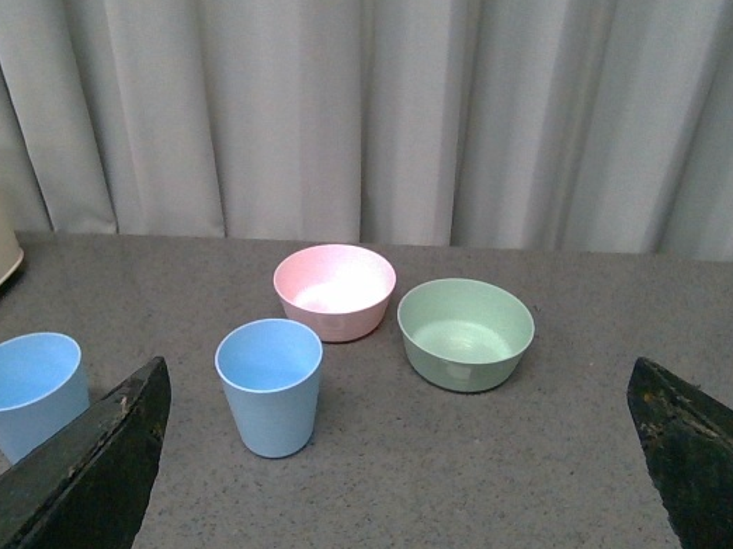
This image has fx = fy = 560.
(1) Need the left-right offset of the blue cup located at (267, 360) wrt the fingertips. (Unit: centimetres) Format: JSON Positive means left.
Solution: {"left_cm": 6.8}
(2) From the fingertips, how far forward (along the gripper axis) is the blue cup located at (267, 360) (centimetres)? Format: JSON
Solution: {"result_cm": 26.3}
